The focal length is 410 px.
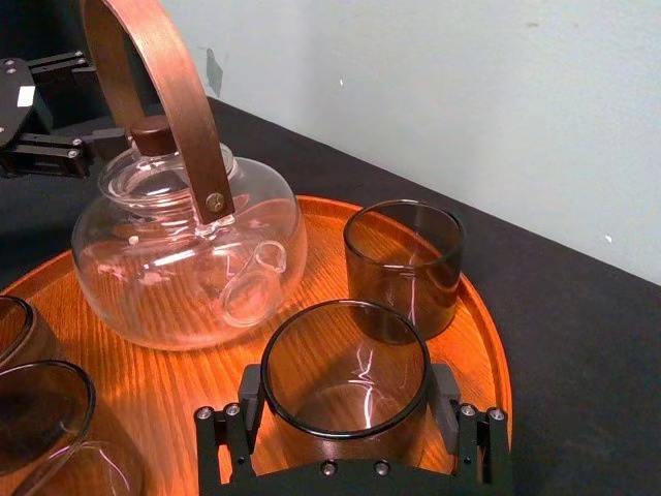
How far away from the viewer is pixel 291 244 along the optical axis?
0.251m

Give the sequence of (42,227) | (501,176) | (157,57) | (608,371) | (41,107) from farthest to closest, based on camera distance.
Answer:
(42,227) > (501,176) > (41,107) > (608,371) > (157,57)

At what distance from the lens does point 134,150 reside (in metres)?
0.247

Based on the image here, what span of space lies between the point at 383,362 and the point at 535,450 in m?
0.083

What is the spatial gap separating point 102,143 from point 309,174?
234mm

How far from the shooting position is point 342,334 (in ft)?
0.640

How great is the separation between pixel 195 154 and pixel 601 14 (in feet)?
0.838

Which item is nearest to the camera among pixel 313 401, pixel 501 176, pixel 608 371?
pixel 313 401

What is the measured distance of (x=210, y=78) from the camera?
72.5cm

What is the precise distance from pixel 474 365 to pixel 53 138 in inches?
11.36

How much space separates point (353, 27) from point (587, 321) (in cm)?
34.2

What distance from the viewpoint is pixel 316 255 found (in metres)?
0.323

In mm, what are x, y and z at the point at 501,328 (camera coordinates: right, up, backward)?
(106, -46, -255)

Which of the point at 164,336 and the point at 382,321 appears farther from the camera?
the point at 164,336

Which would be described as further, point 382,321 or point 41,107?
point 41,107

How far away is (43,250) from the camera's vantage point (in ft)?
1.229

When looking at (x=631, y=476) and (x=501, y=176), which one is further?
(x=501, y=176)

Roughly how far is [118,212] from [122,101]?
0.298ft

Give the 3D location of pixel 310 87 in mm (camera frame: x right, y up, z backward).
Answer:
(-28, 208, -505)

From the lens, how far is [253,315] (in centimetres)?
23.2

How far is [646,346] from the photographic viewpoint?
23.5 centimetres

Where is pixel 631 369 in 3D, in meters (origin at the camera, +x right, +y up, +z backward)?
(0.166, -0.064, -0.223)

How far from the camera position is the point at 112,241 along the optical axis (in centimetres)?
22.3
